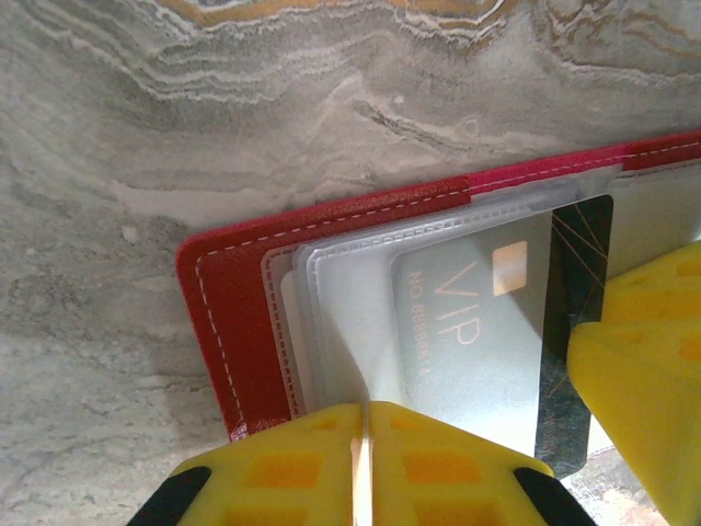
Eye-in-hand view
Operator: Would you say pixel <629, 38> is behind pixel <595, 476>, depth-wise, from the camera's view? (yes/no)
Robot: No
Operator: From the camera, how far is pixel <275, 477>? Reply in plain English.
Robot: It's 2.7 inches away.
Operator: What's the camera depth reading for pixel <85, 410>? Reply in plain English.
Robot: Around 3.2 inches.
